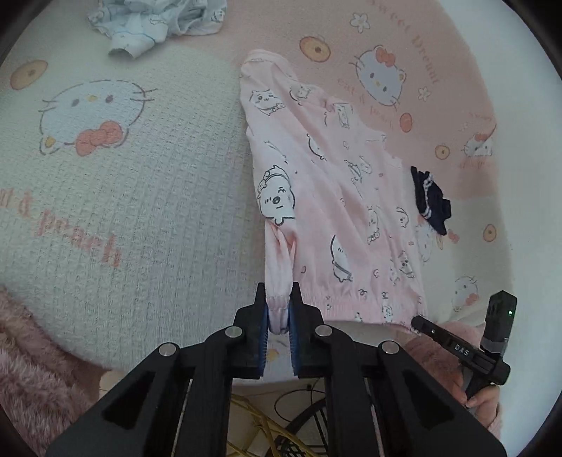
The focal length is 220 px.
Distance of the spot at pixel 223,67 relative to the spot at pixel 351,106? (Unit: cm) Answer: I'd say 27.1 cm.
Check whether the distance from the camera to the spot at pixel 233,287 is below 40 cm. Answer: yep
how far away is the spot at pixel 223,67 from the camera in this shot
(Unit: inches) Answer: Depth: 8.7 in.
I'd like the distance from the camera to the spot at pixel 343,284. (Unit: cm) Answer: Approximately 19.5 cm.
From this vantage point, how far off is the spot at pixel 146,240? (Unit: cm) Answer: Roughly 13.8 cm from the viewpoint.
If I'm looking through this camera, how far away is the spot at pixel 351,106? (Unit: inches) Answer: 14.5 in.
